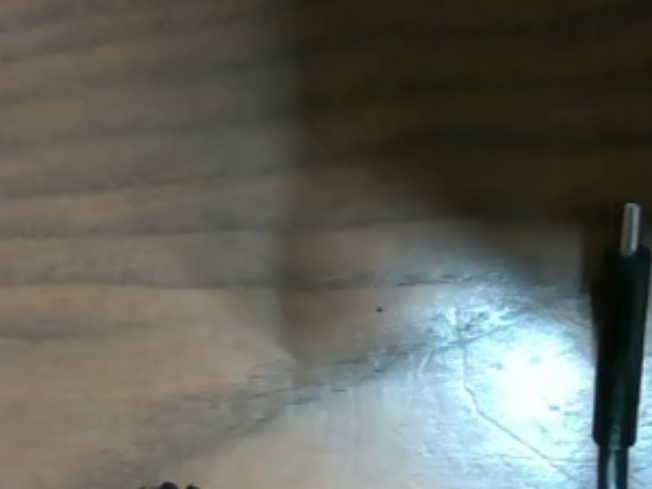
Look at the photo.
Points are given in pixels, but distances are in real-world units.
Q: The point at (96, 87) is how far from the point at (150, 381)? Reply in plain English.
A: Roughly 5.3 centimeters in a straight line.
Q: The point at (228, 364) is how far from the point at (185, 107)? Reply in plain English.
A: Roughly 4.5 centimeters in a straight line.
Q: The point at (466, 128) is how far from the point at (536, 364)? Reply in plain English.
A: Roughly 3.9 centimeters in a straight line.
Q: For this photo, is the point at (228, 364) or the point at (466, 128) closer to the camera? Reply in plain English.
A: Closer: the point at (466, 128)
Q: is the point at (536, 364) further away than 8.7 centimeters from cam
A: Yep
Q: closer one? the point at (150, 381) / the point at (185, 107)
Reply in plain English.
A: The point at (185, 107), it seems.
